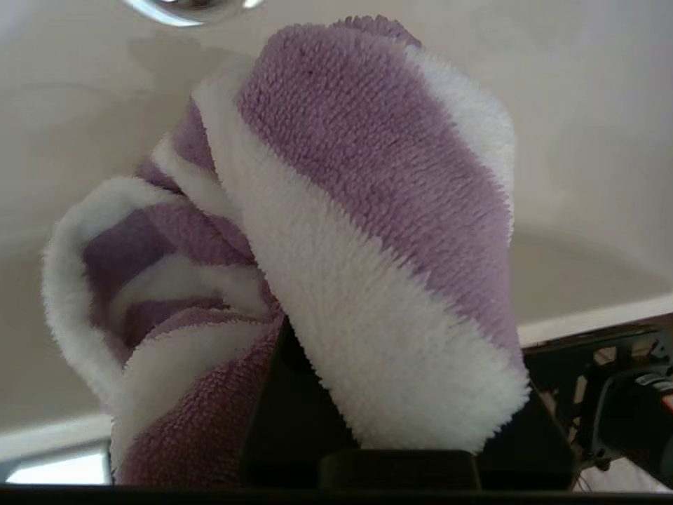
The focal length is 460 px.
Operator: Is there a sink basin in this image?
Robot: yep
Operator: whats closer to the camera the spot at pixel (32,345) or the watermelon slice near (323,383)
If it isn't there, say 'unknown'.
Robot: unknown
